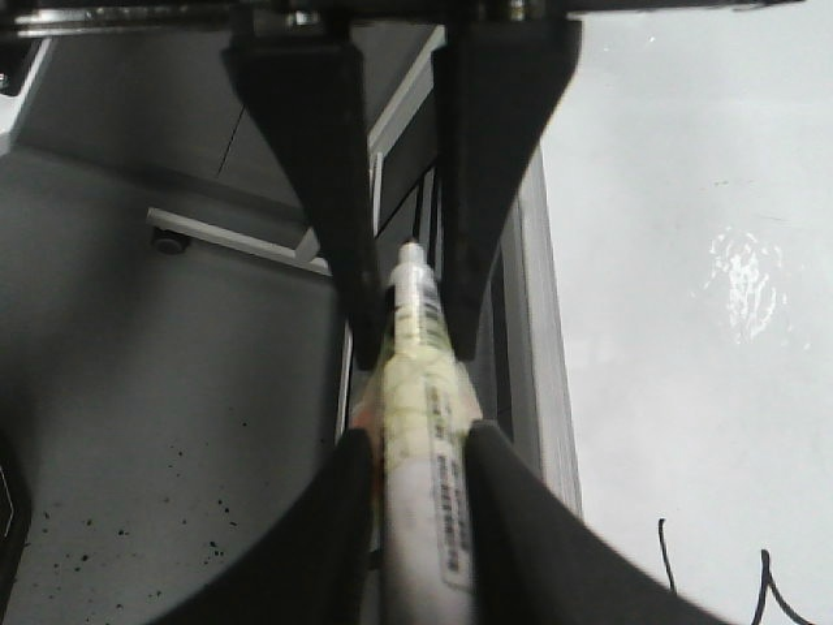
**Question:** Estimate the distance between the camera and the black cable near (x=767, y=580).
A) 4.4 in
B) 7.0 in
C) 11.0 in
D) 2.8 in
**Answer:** C

